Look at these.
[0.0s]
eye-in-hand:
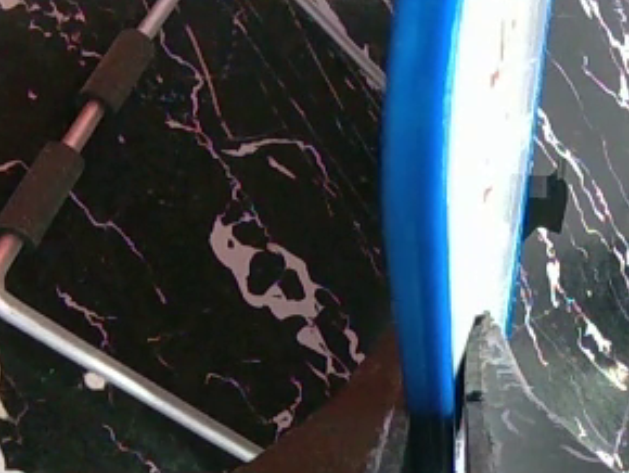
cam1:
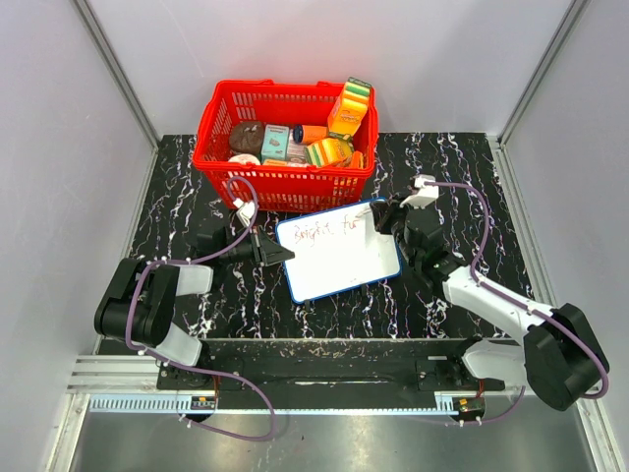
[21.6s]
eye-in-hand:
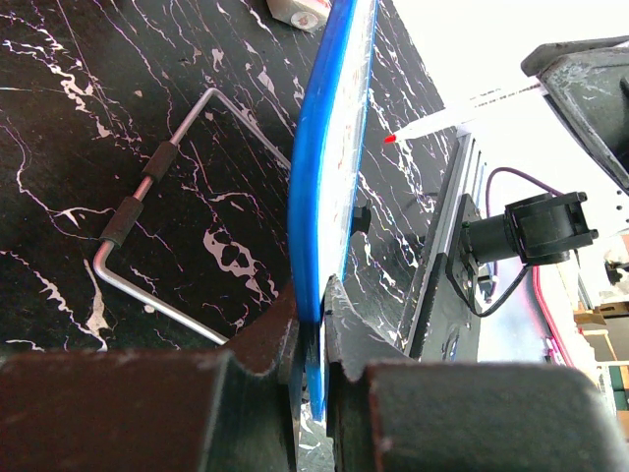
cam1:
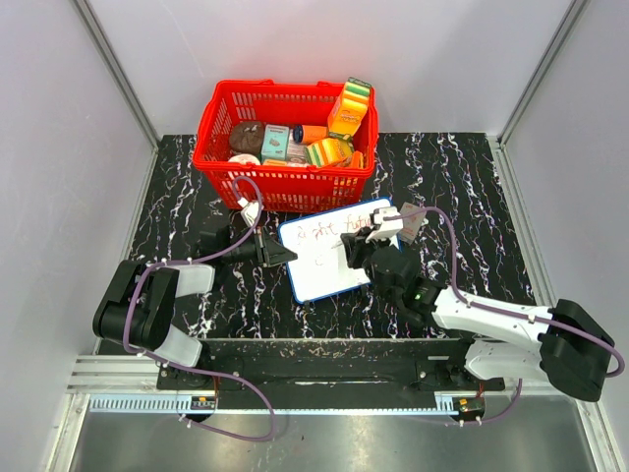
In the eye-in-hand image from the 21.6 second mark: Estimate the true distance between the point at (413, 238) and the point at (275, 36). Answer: As the crow flies, the point at (413, 238) to the point at (275, 36) is 0.261 metres.
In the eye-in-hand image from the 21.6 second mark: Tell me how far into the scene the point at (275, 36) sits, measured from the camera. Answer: The camera sees the point at (275, 36) at a depth of 0.346 metres.
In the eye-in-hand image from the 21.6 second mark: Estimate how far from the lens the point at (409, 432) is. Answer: Along the camera's viewing axis, the point at (409, 432) is 0.033 metres out.
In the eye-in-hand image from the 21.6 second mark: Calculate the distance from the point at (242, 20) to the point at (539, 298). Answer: The straight-line distance between the point at (242, 20) and the point at (539, 298) is 0.807 metres.
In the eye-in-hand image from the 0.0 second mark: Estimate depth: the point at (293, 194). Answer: Seen from the camera, the point at (293, 194) lies at a depth of 0.275 metres.
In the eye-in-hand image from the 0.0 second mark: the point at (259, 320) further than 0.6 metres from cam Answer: no
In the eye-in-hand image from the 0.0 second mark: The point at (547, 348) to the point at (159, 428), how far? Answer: Going straight from the point at (547, 348) to the point at (159, 428) covers 0.187 metres.
